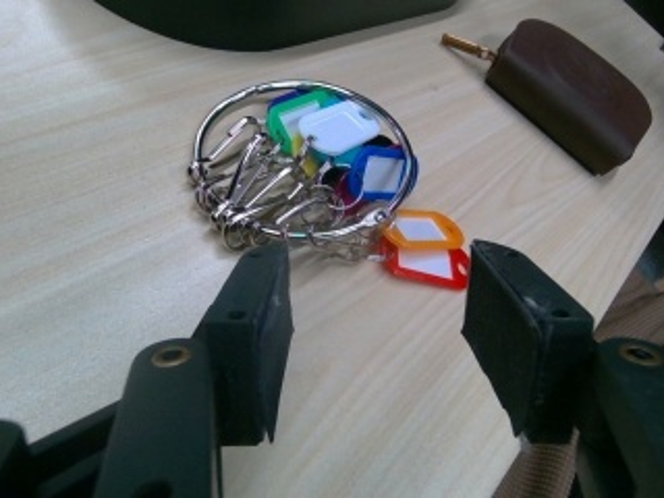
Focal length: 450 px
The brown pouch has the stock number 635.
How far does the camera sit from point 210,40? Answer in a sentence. The z-distance from the camera to point 210,40 is 200 mm.
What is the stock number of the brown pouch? The brown pouch's stock number is 635.
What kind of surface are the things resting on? They are on a light tabletop with a wood-grain look.
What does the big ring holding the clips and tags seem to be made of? Shiny metal
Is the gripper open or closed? Open
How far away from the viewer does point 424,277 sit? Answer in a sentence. Point 424,277 has a depth from the camera of 184 mm.
